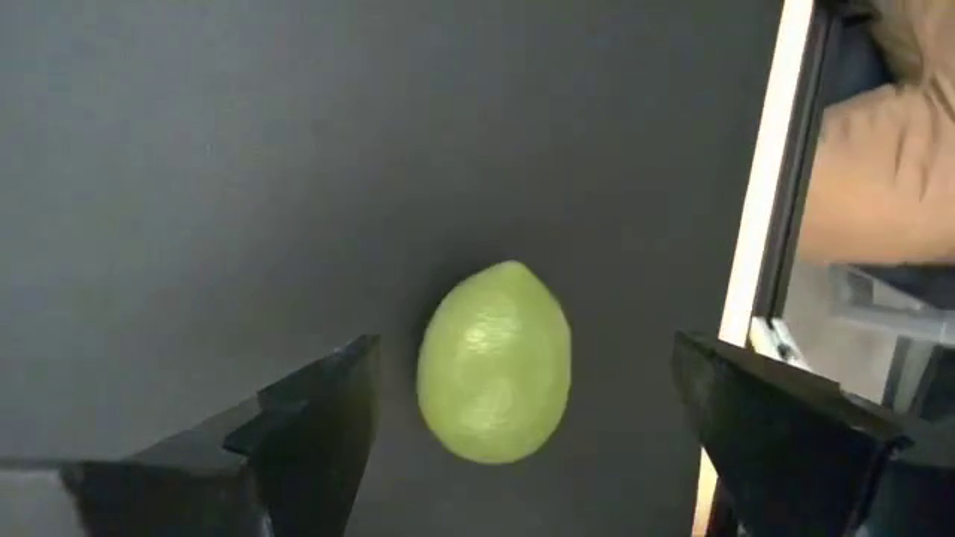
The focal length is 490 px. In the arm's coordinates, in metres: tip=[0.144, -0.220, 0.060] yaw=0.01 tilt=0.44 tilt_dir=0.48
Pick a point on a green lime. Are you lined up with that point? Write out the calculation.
Green lime: at (496, 348)
Where the gripper would land: (475, 324)
Error right in the picture ≈ 0.006 m
Error up in the picture ≈ -0.007 m
Picture right, in the arm's axes = (cos(yaw), sin(yaw)) = (cos(0.01), sin(0.01)) = (1.000, 0.010)
Picture up, in the arm's axes = (-sin(yaw), cos(yaw)) = (-0.010, 1.000)
Move = error right × picture right + error up × picture up = 0.006 × (1.000, 0.010) + (-0.007) × (-0.010, 1.000) = (0.006, -0.007) m
New position = tip + move = (0.144, -0.220) + (0.006, -0.007) = (0.150, -0.227) m
Distance to move = √(0.006² + (-0.007)²) = 0.009 m
Lined up (within 0.02 m)? 0.009 < 0.02, so yes
